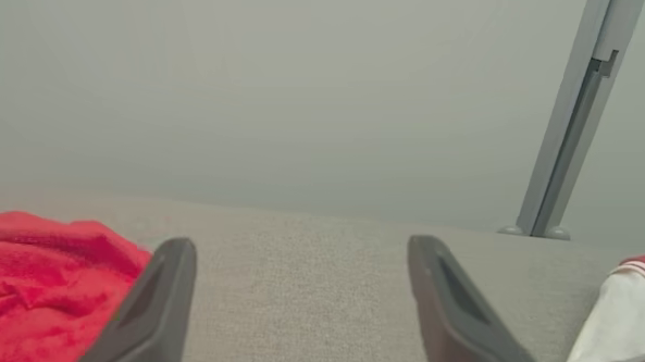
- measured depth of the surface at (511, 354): 7 centimetres.
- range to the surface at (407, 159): 73 centimetres.
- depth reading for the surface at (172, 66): 67 centimetres.
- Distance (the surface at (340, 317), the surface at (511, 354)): 25 centimetres.
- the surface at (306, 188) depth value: 75 centimetres.
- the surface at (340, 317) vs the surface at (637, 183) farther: The surface at (637, 183).
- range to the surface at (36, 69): 67 centimetres.
